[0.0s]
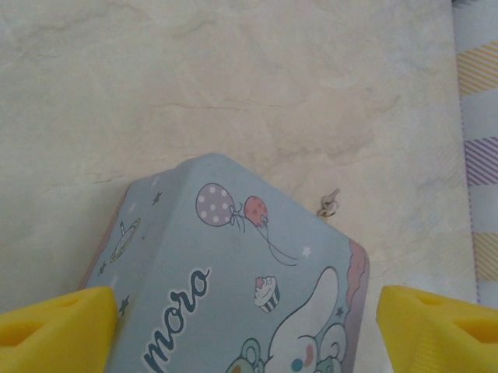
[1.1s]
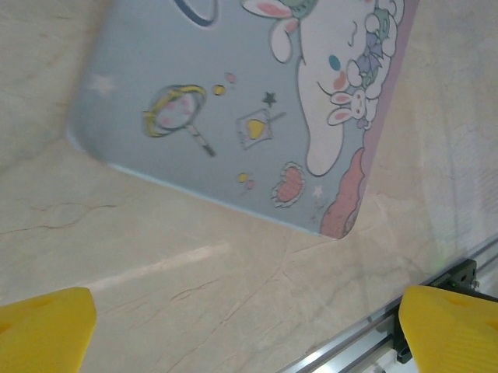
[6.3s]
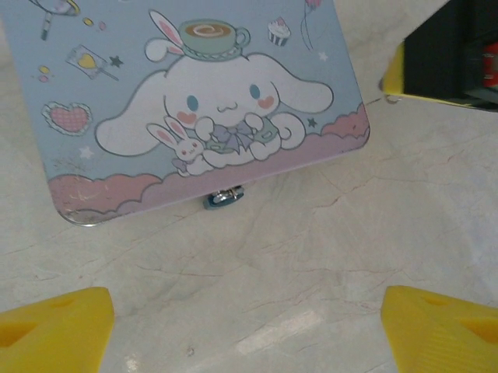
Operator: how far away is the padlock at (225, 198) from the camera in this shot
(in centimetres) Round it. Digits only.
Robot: 21
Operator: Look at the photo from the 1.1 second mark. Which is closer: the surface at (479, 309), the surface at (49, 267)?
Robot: surface at (479, 309)
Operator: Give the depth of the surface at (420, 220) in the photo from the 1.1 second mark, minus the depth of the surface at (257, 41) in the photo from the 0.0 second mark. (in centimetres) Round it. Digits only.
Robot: 10
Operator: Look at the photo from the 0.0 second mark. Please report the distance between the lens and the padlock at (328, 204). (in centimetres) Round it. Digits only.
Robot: 28
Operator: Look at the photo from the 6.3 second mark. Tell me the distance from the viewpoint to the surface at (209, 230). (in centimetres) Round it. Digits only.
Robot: 22
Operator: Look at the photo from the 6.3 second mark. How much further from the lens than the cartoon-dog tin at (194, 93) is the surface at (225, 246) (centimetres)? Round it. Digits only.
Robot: 7
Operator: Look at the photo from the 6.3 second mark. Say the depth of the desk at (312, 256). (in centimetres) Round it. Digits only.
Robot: 25
